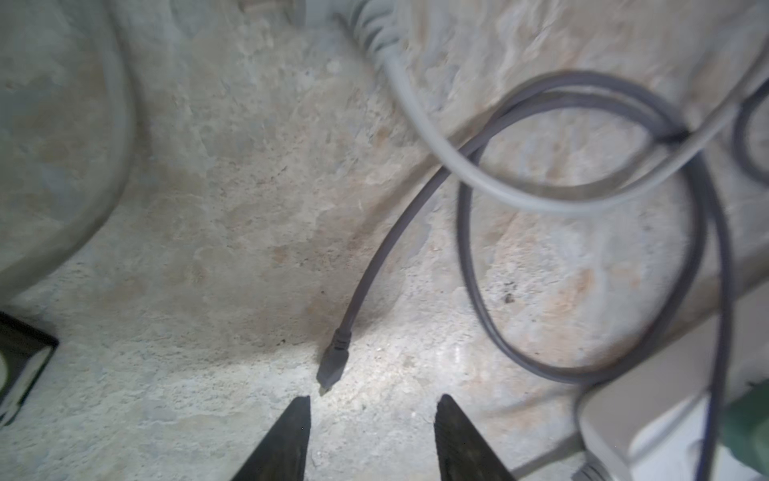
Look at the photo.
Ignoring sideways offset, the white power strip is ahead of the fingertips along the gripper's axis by 0.02m.
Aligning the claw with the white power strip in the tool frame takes 0.13m right and 0.04m down.
